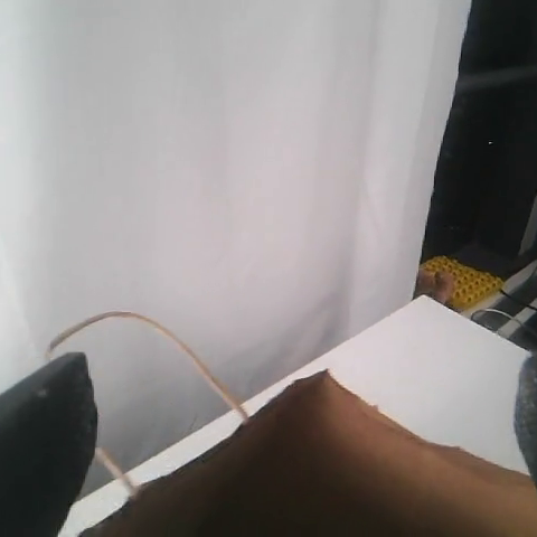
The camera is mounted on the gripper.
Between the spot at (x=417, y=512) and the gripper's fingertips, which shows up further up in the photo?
the gripper's fingertips
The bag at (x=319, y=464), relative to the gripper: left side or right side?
right
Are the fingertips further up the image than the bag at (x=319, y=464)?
yes
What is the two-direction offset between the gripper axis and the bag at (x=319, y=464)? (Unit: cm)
right 1.0 and down 17.4
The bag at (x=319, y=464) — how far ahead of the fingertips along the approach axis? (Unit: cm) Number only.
16.9
